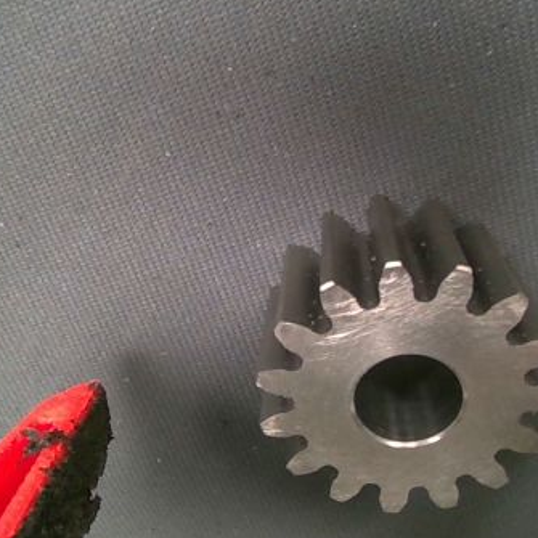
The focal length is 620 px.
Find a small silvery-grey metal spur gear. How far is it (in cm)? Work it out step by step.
Pixel: (419, 386)
Endpoints: (279, 437), (516, 285)
Span in the image = √((516 - 279)² + (437 - 285)²) = 282 px
Real span ≈ 3.9 cm
Distance from the camera = focal length × real span / span in the image = 620 × 3.9 / 282 = 8.6 cm
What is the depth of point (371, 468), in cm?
9.0
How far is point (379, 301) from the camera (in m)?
0.08
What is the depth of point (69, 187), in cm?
10.0
